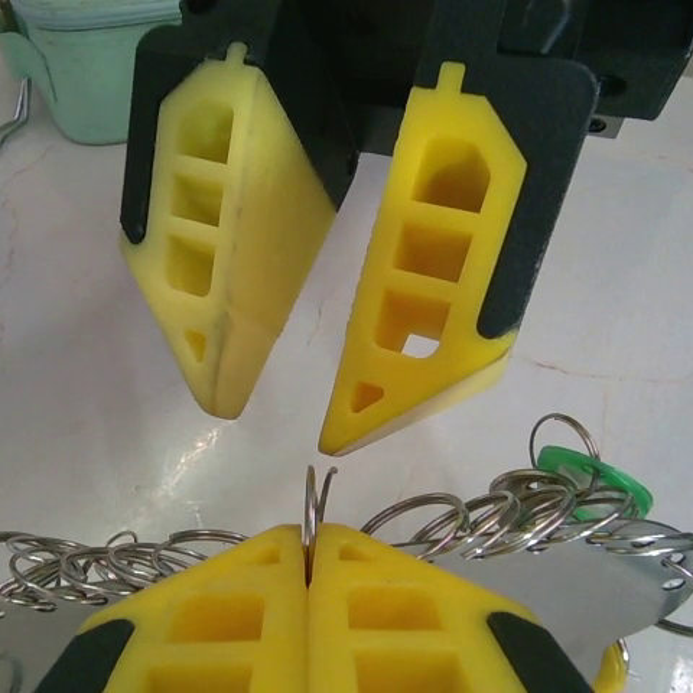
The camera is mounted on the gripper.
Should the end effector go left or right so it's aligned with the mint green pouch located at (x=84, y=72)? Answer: Left.
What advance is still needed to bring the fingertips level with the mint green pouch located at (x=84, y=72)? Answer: 34.7 cm ahead.
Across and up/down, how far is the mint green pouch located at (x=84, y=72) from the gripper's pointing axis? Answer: The gripper should go 14.9 cm left and 7.3 cm up.
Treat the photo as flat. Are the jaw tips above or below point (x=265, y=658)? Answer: In the photo, the jaw tips are above point (x=265, y=658).
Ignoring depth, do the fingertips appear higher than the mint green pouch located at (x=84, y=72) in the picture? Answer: No.
